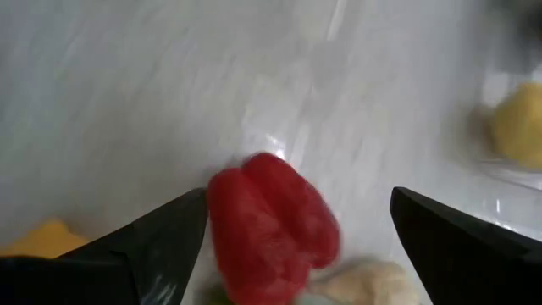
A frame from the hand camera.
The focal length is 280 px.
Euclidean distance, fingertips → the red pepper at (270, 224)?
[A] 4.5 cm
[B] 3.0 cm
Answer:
[B] 3.0 cm
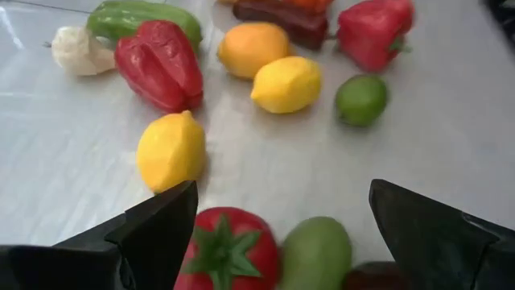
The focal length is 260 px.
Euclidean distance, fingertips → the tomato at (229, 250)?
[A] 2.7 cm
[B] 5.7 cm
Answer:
[B] 5.7 cm
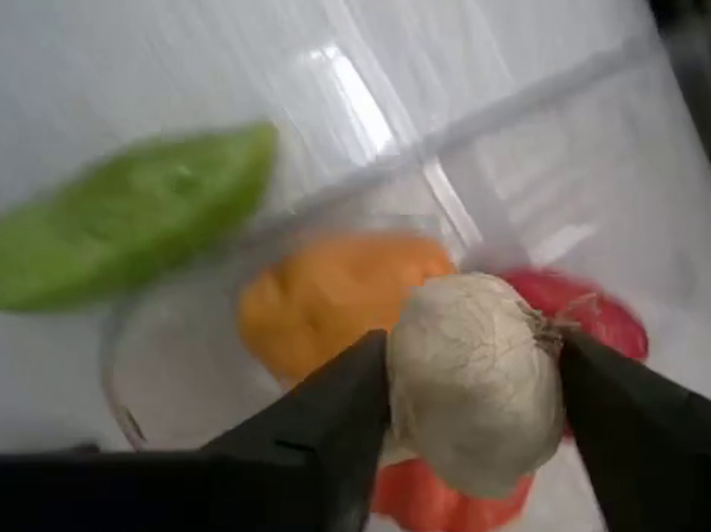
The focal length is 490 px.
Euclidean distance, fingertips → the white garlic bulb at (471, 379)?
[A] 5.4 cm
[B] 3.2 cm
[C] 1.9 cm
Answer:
[C] 1.9 cm
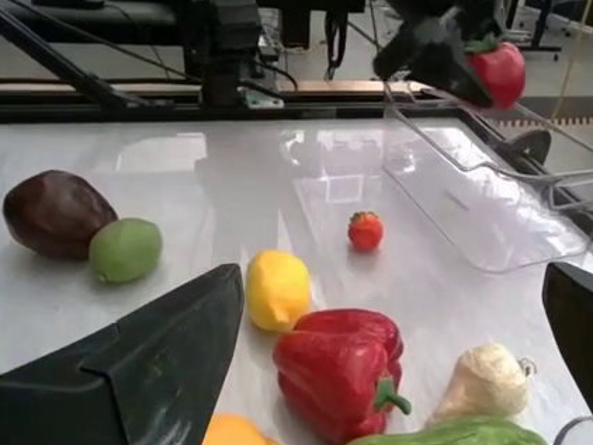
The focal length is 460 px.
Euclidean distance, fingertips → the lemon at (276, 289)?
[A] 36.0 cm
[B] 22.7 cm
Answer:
[B] 22.7 cm
